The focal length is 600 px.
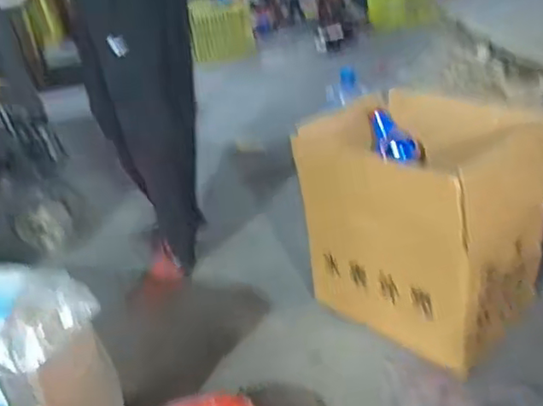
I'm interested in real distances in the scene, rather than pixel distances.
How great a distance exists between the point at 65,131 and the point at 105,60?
1.16 metres

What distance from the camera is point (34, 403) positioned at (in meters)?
0.84

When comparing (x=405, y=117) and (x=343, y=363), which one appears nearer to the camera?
(x=343, y=363)

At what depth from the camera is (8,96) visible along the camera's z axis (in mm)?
1762

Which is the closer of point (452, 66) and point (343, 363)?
point (343, 363)

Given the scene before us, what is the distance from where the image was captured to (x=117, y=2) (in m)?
1.25

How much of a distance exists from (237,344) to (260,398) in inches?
7.39

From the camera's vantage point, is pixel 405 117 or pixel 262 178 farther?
pixel 262 178

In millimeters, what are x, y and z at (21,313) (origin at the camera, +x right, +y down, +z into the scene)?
(-346, 153, 847)

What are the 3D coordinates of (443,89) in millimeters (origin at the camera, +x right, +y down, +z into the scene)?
(511, -336, 1781)

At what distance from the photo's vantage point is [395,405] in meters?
1.15

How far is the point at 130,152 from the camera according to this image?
148.2cm

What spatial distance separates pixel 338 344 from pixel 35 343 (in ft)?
2.10

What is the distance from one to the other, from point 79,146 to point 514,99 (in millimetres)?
1668

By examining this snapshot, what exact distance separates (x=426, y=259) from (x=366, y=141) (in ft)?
1.14

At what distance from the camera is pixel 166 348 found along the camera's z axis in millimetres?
1339

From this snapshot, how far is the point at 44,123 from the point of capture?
1.78 meters

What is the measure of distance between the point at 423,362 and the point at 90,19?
3.299 feet

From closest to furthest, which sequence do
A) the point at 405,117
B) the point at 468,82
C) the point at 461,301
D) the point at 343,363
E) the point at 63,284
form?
the point at 63,284 < the point at 461,301 < the point at 343,363 < the point at 405,117 < the point at 468,82

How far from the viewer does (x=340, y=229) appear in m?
1.30

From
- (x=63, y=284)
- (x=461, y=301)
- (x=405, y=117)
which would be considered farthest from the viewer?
(x=405, y=117)

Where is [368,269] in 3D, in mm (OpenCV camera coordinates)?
(204, 141, 1271)

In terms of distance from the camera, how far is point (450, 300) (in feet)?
3.71
